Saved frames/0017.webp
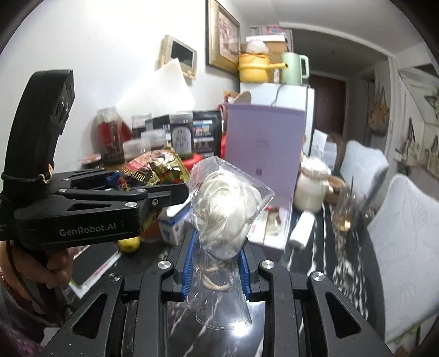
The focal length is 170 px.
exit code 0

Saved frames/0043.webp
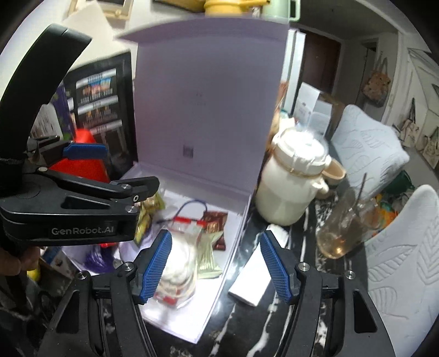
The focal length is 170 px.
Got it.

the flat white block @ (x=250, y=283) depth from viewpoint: 19.7 cm
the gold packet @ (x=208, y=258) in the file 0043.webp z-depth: 21.9 cm
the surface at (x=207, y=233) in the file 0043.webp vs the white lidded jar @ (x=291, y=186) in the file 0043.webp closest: the white lidded jar @ (x=291, y=186) in the file 0043.webp
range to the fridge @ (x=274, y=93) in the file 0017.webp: 94.3 cm
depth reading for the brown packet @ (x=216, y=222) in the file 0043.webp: 27.2 cm
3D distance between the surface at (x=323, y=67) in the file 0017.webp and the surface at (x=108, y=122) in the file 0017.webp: 375.3 cm
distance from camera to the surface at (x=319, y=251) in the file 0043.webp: 24.9 cm
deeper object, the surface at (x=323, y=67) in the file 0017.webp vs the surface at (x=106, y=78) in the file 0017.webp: the surface at (x=323, y=67) in the file 0017.webp
